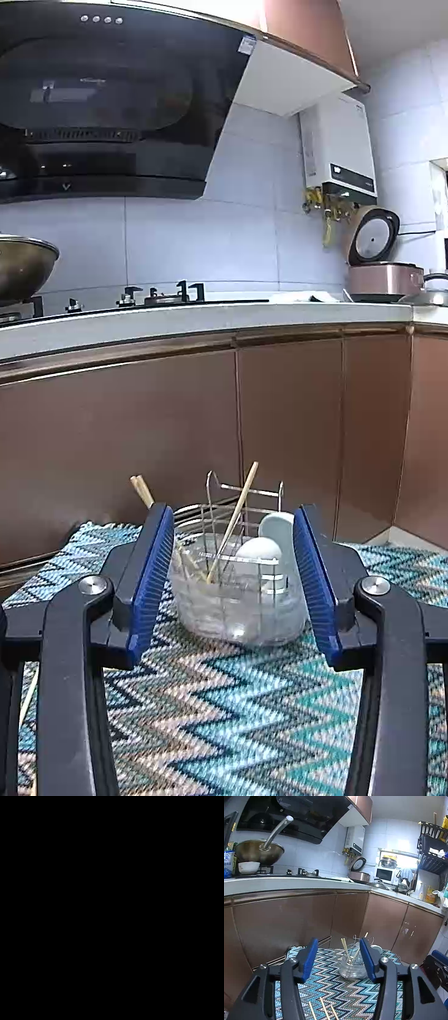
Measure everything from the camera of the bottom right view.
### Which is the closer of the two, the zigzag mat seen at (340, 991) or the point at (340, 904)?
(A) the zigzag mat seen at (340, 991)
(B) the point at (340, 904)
(A) the zigzag mat seen at (340, 991)

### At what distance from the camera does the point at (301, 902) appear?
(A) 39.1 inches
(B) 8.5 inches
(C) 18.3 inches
(C) 18.3 inches

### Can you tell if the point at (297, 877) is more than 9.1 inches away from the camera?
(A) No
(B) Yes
(B) Yes

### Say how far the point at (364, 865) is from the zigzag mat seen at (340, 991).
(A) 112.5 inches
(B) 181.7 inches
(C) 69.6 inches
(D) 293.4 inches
(C) 69.6 inches

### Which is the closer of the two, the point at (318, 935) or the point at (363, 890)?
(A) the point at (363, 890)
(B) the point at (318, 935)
(B) the point at (318, 935)

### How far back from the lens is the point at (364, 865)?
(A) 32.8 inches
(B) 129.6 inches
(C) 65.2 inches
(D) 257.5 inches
(C) 65.2 inches

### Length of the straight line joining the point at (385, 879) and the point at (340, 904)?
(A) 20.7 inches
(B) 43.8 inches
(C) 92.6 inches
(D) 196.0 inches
(B) 43.8 inches

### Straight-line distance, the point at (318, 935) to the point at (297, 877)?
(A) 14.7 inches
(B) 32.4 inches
(A) 14.7 inches

